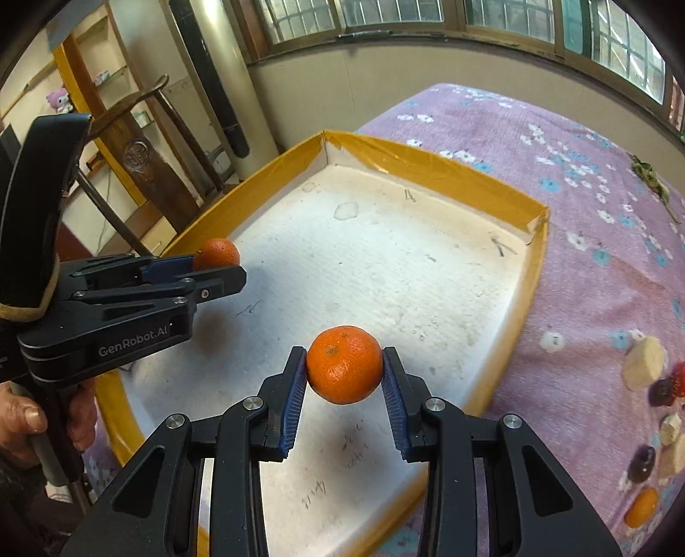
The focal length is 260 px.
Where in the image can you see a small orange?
[640,507]

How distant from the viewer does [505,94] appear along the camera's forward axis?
0.723m

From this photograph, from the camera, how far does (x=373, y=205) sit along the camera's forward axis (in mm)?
222

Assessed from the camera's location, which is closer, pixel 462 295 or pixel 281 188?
pixel 462 295

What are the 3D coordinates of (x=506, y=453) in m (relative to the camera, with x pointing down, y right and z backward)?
(0.046, 0.045, -0.050)

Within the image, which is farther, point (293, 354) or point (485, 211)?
point (485, 211)

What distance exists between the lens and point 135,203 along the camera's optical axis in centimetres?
134.3

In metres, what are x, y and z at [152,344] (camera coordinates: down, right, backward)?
(0.023, -0.074, -0.083)

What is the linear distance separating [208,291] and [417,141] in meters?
0.302

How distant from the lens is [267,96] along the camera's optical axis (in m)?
1.459

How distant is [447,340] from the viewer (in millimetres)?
150

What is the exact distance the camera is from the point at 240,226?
22.5cm

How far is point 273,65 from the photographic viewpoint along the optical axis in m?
1.203

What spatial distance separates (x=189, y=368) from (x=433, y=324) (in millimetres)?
174

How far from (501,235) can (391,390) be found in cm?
16.7

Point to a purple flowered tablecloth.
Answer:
[600,266]

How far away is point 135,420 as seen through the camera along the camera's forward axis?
0.439ft

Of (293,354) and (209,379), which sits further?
(209,379)

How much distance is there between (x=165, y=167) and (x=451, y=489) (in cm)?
91.1
